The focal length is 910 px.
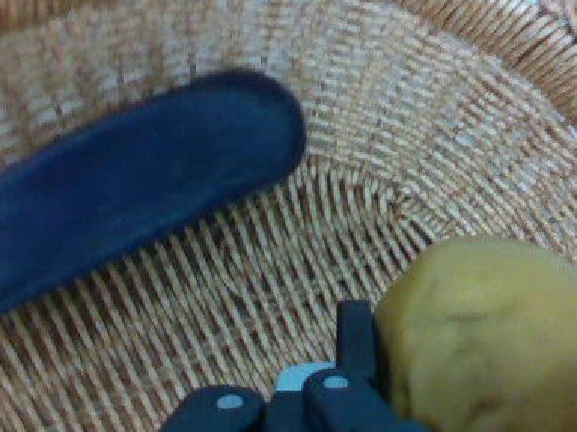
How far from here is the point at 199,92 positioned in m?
0.27

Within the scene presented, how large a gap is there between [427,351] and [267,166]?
130 mm

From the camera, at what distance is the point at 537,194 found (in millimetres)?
300

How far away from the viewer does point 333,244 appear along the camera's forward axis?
0.995 feet

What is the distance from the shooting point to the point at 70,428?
274 mm

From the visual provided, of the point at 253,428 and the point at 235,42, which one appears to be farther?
the point at 235,42

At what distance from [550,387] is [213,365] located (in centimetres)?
15.5

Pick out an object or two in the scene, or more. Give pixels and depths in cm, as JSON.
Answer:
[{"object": "dark purple eggplant", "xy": [73, 220], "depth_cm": 25.6}, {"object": "yellow-brown potato", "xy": [508, 363], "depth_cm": 15.0}]

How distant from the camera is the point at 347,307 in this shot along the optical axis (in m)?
0.18

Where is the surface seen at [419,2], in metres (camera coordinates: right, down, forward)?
(0.040, -0.066, 0.282)

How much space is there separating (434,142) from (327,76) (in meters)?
0.04

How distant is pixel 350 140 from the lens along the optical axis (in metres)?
0.31

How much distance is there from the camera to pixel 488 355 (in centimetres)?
15.1

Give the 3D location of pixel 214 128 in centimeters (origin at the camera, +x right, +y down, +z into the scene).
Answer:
(-2.2, -2.6, 27.0)

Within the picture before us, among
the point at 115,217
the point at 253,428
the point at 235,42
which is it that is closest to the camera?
the point at 253,428

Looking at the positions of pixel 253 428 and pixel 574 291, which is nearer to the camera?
pixel 253 428

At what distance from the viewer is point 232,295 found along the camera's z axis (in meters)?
0.29

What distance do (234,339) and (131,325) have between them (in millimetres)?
32
